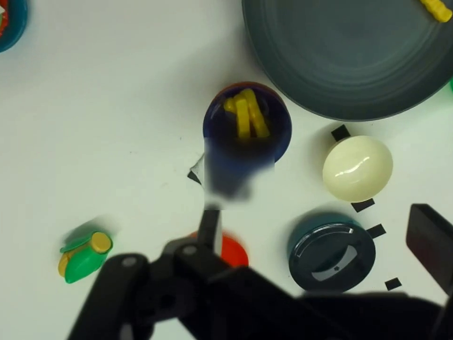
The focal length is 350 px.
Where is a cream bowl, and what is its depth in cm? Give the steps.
Location: (357, 169)
Edges: (340, 199), (374, 138)
Span in pixels = √((374 - 340)² + (199 - 138)²) = 70 px
True span ≈ 8.2 cm
Distance = focal length · true span / span in pixels = 350 · 8.2 / 70 = 41.0 cm
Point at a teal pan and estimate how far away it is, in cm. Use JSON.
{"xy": [332, 257], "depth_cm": 44.5}
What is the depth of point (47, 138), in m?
0.389
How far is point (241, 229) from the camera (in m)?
0.453
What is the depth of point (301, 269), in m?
0.450
